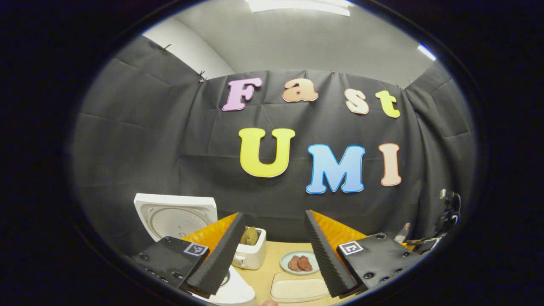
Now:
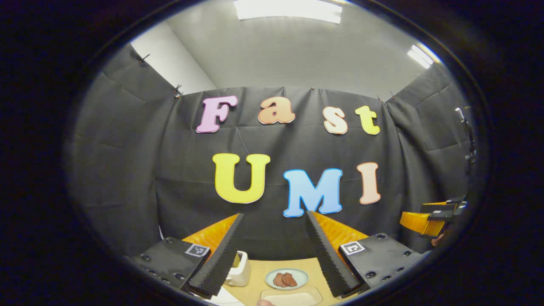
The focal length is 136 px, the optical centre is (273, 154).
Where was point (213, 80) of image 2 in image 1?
[234, 67]
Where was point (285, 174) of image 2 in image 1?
[310, 148]
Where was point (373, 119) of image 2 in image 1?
[393, 103]
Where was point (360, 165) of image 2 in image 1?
[381, 145]
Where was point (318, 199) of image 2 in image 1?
[341, 176]
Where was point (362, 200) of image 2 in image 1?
[383, 182]
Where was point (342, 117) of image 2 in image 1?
[363, 99]
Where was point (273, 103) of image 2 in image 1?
[297, 84]
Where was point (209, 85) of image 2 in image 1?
[230, 72]
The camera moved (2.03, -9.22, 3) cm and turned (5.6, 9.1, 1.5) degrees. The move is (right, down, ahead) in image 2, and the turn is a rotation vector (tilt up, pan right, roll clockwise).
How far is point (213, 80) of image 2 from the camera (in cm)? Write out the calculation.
Same point in image 1: (234, 67)
Lens distortion: too large to triangulate
Depth ~ 215.2 cm
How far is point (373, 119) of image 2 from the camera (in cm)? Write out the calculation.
Same point in image 1: (393, 103)
Lens distortion: too large to triangulate
Depth ~ 85.3 cm
